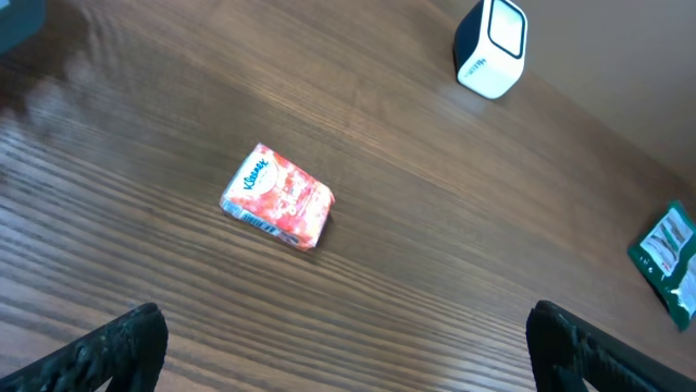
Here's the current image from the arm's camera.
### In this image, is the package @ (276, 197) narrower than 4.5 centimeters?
no

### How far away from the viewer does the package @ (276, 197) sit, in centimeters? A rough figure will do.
Somewhere near 25 centimeters.

